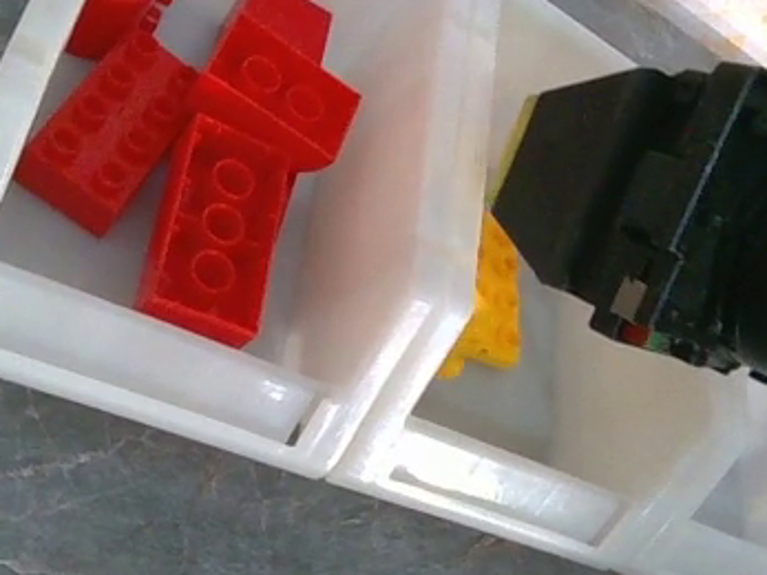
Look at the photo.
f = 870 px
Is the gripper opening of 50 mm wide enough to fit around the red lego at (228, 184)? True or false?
true

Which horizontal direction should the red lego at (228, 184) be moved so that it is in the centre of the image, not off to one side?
right

